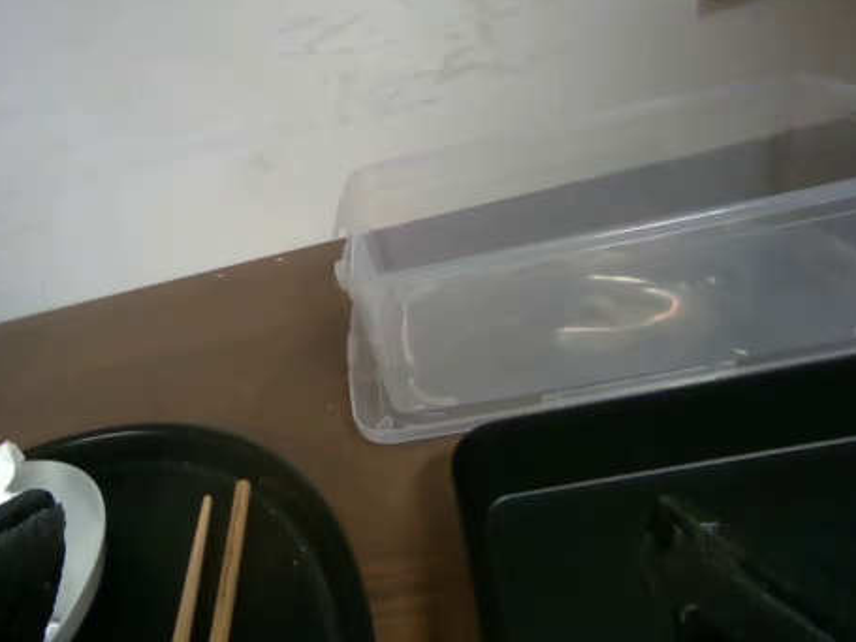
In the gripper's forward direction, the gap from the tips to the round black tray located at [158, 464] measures 23.2 cm.
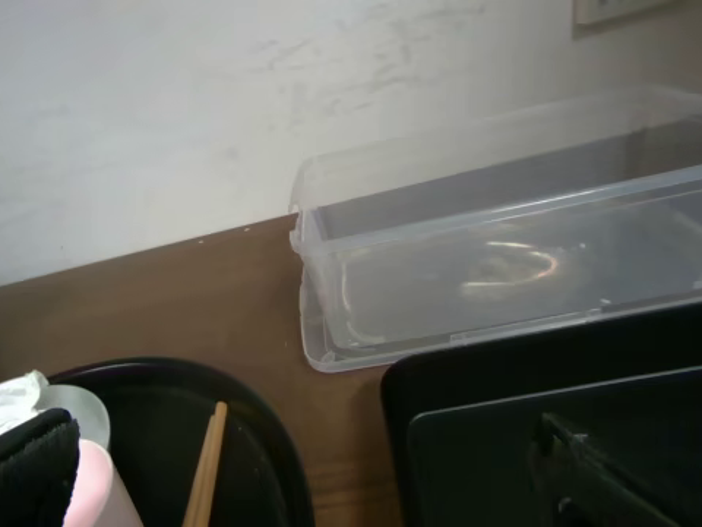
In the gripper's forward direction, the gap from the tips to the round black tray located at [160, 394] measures 22.4 cm.
